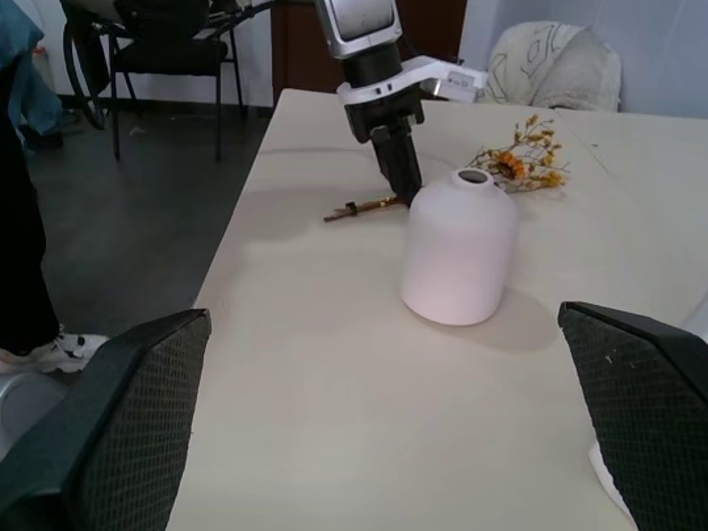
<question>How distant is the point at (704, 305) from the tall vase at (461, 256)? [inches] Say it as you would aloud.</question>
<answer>five inches</answer>
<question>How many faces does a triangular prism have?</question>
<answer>A triangular prism has five faces.</answer>
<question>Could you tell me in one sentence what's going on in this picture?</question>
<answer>A robot arm reaches down to a bunch of dried flowers lying behind a pale vase on a white table, with black gripper fingers in the foreground.</answer>
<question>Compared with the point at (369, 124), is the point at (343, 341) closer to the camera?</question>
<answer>yes</answer>
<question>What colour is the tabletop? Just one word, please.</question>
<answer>White</answer>
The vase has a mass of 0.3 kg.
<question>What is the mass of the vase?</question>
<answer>The vase has a mass of 0.3 kg.</answer>
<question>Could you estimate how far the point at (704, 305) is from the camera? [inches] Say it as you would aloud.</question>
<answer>eight inches</answer>
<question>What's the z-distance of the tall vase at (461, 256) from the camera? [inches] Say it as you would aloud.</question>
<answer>twelve inches</answer>
